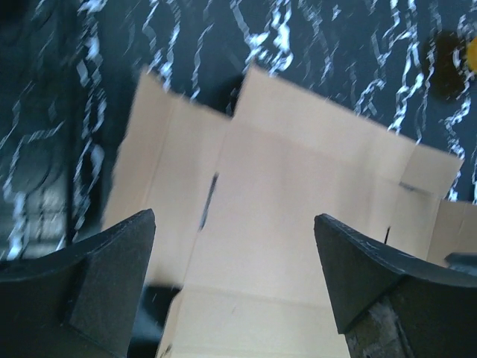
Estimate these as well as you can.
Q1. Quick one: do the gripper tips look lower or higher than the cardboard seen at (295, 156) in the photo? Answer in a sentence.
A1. In the photo, the gripper tips appear lower than the cardboard seen at (295, 156).

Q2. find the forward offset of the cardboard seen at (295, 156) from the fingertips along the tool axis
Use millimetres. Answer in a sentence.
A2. The gripper's remaining advance to be level with the cardboard seen at (295, 156) is 160 millimetres.

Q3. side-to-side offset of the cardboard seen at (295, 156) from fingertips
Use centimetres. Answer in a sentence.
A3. Compared with the fingertips, the cardboard seen at (295, 156) sits off to the side by 6.6 centimetres to the right.

